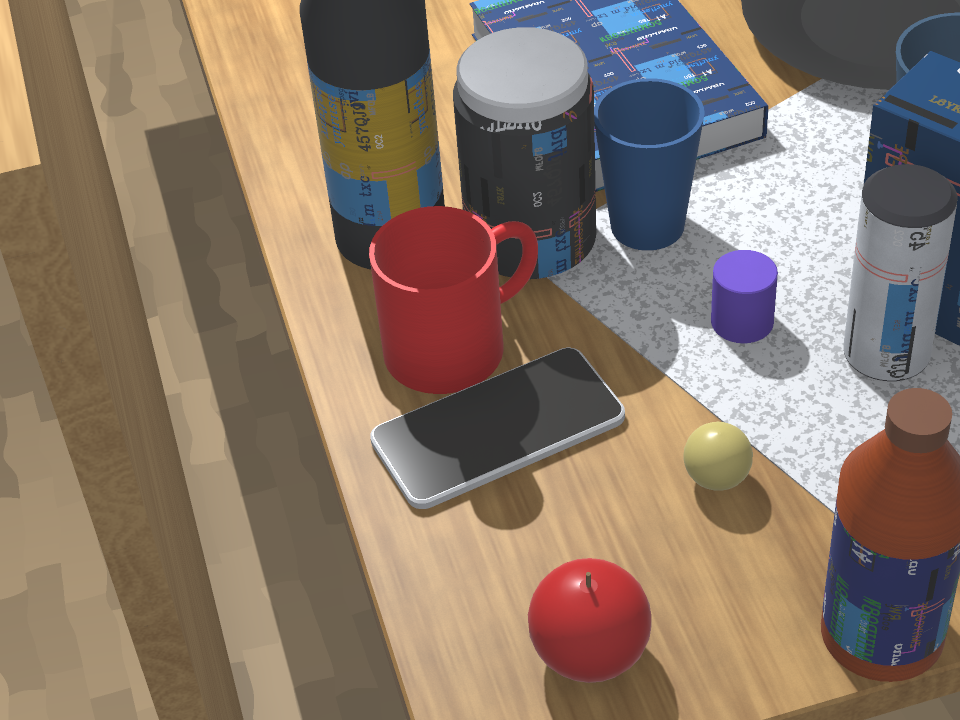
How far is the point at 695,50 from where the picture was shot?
1.307 meters

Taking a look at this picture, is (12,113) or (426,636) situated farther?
(426,636)

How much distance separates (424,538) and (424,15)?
0.314 metres

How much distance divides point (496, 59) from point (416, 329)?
17.5 centimetres

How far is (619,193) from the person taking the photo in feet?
3.856

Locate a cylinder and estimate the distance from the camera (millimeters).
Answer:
(743, 296), 1114 millimeters

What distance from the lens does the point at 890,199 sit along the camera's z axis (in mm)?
1030

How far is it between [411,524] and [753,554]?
7.74 inches

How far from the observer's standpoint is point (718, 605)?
3.312 feet

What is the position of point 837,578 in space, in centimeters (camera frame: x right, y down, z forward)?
(18.3, 11.2, 93.9)

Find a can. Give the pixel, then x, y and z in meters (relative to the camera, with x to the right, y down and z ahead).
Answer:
(898, 271), at (0.239, -0.050, 1.045)

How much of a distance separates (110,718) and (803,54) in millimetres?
917

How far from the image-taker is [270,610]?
182.6 centimetres

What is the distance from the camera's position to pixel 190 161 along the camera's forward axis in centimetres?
231.9

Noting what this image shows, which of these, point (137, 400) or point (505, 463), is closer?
point (137, 400)

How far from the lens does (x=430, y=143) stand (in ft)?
3.807

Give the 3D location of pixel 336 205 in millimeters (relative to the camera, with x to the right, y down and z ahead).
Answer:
(-93, -100, 1190)

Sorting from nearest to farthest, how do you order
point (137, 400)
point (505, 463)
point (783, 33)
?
point (137, 400) → point (505, 463) → point (783, 33)

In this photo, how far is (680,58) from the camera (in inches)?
51.25
